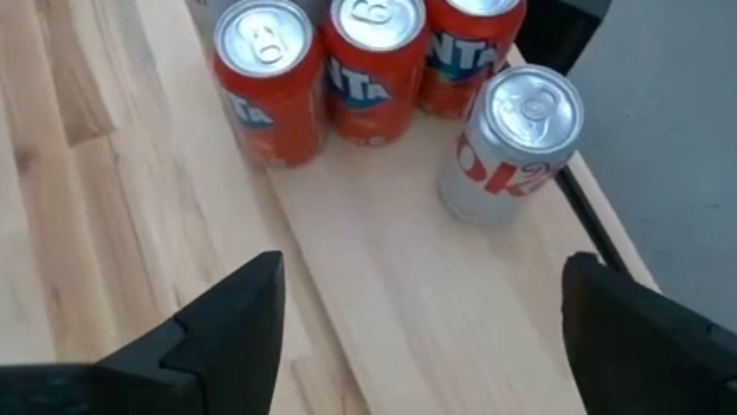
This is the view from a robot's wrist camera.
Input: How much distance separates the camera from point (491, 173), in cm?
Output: Roughly 32.2 cm.
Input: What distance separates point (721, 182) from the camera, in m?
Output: Roughly 1.374 m.
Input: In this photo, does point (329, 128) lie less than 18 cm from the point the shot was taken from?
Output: No.
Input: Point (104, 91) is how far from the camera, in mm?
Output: Roughly 476 mm.
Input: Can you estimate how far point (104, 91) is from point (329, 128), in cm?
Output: Roughly 21.3 cm.
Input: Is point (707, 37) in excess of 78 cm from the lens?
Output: Yes.
